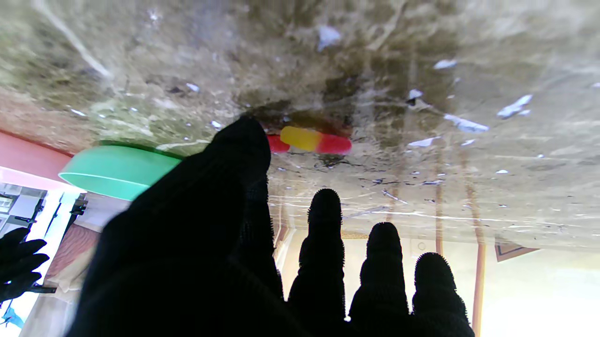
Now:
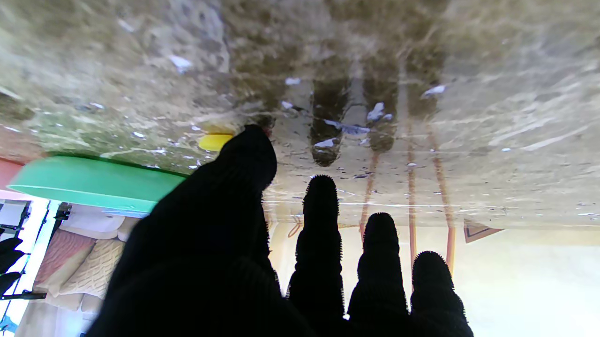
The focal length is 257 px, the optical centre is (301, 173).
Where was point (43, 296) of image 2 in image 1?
[53, 290]
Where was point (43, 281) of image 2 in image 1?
[54, 275]
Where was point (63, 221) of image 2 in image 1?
[78, 216]
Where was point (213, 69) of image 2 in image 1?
[361, 45]
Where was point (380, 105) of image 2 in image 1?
[526, 98]
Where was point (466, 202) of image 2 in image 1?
[524, 217]
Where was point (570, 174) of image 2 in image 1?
out of view
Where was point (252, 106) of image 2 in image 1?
[373, 94]
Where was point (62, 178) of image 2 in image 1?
[119, 168]
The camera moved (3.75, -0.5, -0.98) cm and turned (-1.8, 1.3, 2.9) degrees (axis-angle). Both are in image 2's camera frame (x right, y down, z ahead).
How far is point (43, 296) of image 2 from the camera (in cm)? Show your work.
Same point in image 1: (53, 290)
Lens distortion: too large to triangulate
Depth by eye ≈ 79.4 cm
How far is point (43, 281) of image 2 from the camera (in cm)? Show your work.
Same point in image 1: (54, 275)
Lens distortion: too large to triangulate
Depth by eye ≈ 81.5 cm
